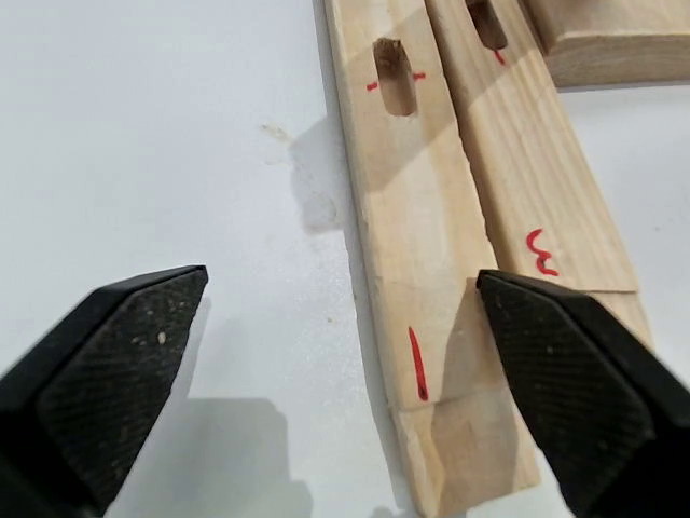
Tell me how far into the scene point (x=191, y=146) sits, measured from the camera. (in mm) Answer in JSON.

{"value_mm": 135}

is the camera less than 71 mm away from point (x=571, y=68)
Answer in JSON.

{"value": false}

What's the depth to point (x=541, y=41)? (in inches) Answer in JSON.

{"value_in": 5.1}

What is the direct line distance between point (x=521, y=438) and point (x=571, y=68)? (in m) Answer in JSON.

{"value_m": 0.147}

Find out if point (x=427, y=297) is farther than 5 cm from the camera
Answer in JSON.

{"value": true}

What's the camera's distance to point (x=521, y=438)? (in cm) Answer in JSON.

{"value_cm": 9.1}

